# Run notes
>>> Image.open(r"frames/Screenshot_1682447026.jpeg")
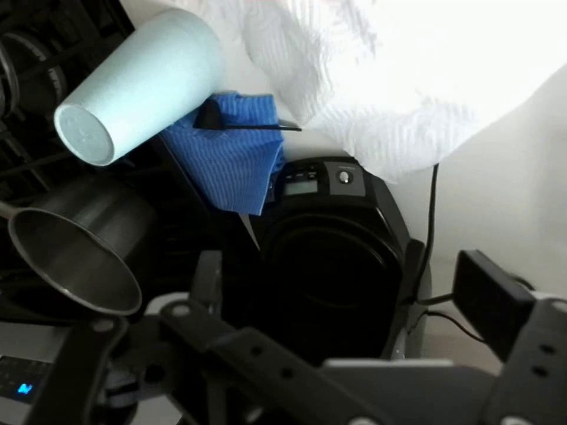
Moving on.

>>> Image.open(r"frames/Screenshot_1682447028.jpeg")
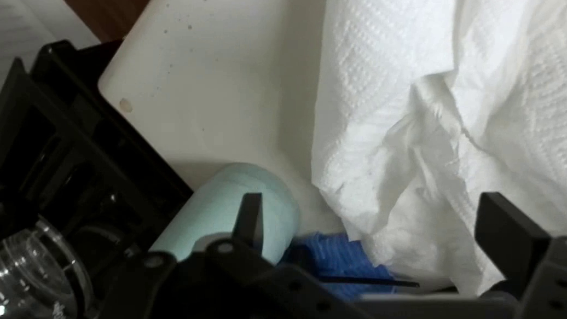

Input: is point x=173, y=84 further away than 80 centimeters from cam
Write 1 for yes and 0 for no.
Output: 0
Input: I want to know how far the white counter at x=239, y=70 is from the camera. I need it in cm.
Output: approx. 30.1 centimeters
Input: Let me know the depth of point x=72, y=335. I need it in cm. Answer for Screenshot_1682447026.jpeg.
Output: approx. 10.1 centimeters
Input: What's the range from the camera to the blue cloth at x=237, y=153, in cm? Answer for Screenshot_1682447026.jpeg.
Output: approx. 49.4 centimeters
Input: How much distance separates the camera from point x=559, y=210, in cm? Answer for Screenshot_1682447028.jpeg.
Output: approx. 25.6 centimeters
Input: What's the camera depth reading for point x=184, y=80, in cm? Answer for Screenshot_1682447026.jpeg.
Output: approx. 38.3 centimeters
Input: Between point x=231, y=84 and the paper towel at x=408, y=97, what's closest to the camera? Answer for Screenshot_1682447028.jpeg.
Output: the paper towel at x=408, y=97
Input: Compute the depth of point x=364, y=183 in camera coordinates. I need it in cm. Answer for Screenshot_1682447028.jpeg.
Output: approx. 30.4 centimeters
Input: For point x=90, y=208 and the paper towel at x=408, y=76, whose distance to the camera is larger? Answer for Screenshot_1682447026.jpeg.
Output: point x=90, y=208
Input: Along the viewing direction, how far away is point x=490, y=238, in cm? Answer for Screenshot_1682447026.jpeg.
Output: approx. 47.0 centimeters
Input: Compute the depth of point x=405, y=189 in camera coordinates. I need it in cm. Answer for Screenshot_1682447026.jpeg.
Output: approx. 46.1 centimeters
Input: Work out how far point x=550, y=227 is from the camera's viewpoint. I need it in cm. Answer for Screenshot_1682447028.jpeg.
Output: approx. 26.3 centimeters
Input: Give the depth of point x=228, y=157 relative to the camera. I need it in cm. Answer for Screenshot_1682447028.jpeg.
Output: approx. 34.4 centimeters
